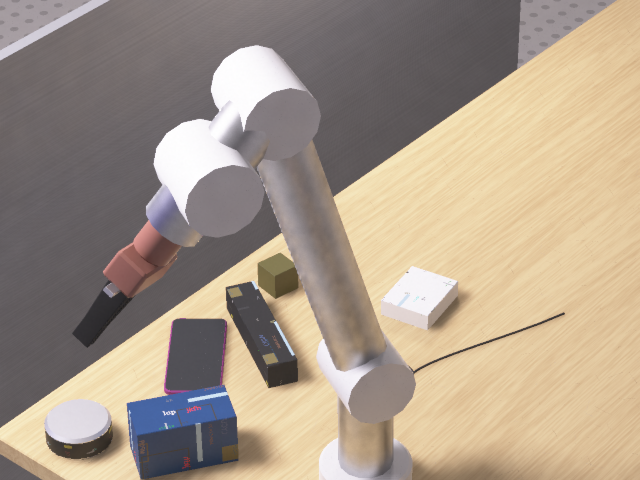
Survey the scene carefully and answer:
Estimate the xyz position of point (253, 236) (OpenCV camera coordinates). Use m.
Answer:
(-0.112, -0.006, 3.635)

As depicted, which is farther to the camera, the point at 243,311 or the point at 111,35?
the point at 111,35

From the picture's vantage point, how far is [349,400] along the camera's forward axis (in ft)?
8.273

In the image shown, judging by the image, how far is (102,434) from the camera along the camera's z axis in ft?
8.882

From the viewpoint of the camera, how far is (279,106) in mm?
2248

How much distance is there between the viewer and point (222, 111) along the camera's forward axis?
2268 millimetres

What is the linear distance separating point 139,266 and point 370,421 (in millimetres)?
418

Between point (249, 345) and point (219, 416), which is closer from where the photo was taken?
point (219, 416)

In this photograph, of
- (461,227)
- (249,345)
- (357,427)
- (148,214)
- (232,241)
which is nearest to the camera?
(148,214)

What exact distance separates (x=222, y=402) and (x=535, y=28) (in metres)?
2.720

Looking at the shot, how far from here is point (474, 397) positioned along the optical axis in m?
2.805

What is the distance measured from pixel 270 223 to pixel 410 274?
716 mm

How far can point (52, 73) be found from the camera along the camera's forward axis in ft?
10.101

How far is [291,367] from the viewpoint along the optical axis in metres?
2.817

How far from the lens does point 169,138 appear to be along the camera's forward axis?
7.412ft

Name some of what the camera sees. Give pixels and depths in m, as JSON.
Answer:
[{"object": "phone", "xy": [195, 354], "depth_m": 2.871}]

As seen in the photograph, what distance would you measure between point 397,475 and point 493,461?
14.2 cm

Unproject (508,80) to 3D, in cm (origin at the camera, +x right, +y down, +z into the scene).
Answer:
(30.1, -25.5, 344.0)
